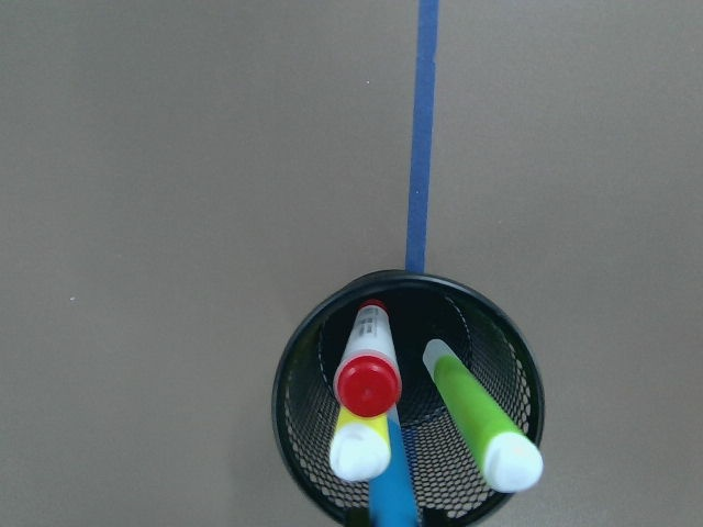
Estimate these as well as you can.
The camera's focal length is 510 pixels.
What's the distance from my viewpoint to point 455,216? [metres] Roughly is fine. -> About 0.26 metres from the camera.
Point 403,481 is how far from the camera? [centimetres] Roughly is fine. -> The camera is 17 centimetres from point 403,481.
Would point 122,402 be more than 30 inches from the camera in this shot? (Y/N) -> N
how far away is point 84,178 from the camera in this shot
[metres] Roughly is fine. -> I'd estimate 0.27 metres.
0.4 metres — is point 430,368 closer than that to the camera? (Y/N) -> Y
